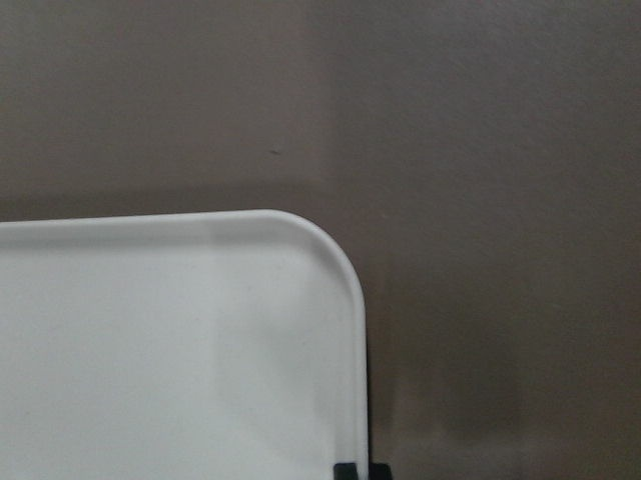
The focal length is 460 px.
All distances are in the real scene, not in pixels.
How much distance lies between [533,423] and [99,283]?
0.166 metres

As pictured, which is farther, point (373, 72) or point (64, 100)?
point (64, 100)

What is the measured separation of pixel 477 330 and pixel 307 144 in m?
0.097

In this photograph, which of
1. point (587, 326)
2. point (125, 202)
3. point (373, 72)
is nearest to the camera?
point (587, 326)

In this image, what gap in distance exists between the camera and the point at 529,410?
0.163 m

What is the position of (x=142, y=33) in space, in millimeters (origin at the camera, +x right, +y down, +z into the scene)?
(-82, -95, 213)

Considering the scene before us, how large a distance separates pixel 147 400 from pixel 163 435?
0.045 ft

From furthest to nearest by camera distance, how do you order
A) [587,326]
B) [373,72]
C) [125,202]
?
[125,202], [373,72], [587,326]

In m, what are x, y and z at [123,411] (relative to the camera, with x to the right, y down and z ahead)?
(-0.073, 0.064, 0.171)

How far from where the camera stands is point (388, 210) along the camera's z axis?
0.585 ft

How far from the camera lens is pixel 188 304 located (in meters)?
0.170

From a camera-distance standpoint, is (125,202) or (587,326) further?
(125,202)

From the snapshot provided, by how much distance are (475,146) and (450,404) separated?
95 mm

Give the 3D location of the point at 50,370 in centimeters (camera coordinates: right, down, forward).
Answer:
(-10.4, 5.1, 17.7)

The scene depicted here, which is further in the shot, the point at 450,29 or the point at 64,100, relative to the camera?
the point at 64,100

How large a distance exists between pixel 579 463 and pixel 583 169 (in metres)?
0.101

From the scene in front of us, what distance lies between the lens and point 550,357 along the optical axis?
0.161m

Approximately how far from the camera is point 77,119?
8.82 inches

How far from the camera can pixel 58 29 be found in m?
0.228

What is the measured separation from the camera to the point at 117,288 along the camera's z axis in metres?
0.175

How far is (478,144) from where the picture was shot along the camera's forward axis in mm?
169

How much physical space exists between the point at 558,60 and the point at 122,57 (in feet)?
0.608

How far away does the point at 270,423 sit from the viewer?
0.163m
